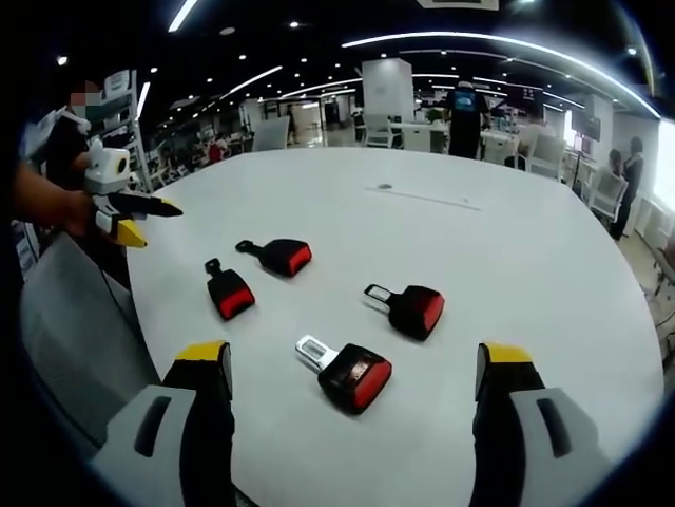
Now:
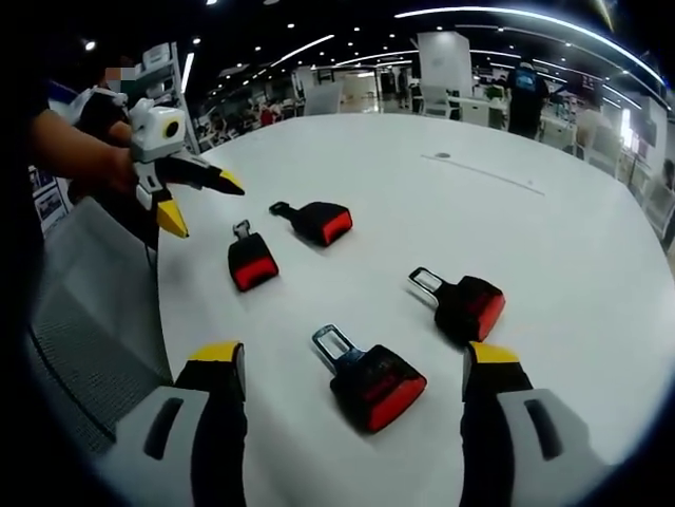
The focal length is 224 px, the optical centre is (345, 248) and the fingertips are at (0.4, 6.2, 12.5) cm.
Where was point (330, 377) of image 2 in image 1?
[315, 376]
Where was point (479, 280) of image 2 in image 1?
[419, 287]
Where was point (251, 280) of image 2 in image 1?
[233, 309]
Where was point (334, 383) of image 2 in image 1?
[320, 378]
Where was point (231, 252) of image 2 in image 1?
[210, 288]
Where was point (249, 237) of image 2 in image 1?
[223, 273]
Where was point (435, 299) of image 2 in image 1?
[386, 306]
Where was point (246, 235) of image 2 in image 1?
[219, 272]
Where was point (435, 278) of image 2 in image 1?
[384, 291]
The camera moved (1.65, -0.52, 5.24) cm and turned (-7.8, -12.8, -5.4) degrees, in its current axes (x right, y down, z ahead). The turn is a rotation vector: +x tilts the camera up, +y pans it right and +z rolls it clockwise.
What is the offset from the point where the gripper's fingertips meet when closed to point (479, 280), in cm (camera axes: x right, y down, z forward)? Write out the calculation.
Same point in image 1: (419, 287)
Lens distortion: too large to triangulate
Estimated depth ≈ 16.6 cm
Right of the camera ≈ 11.5 cm
Down from the camera ≈ 2.8 cm
From the fingertips = (right, down, depth) - fingertips = (11.5, 2.8, 16.6) - (0.4, 6.2, 12.5) = (11.1, -3.4, 4.1) cm
Is that point where the fingertips would close? no
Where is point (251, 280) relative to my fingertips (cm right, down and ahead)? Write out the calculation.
Same point in image 1: (233, 309)
Lens distortion: too large to triangulate
Estimated depth ≈ 22.8 cm
Right of the camera ≈ -10.3 cm
Down from the camera ≈ 3.5 cm
From the fingertips = (right, down, depth) - fingertips = (-10.3, 3.5, 22.8) - (0.4, 6.2, 12.5) = (-10.7, -2.7, 10.3) cm
Is that point where the fingertips would close? no
